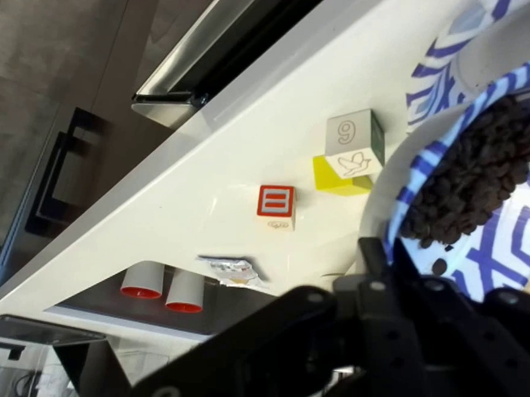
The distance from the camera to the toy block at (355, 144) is 27.2 cm.
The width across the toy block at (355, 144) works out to 3.9 cm.
